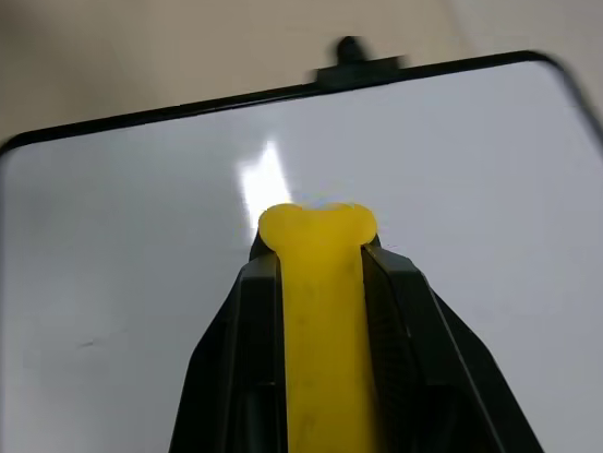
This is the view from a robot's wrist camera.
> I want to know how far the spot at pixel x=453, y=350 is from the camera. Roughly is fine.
I'd estimate 7 centimeters.
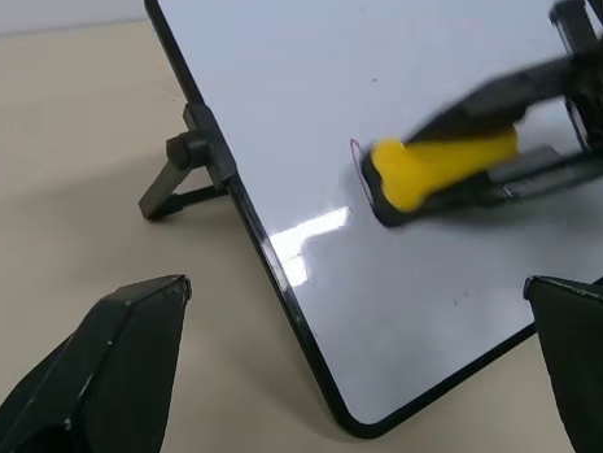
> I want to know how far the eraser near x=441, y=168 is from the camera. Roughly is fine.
I'd estimate 20 centimeters.
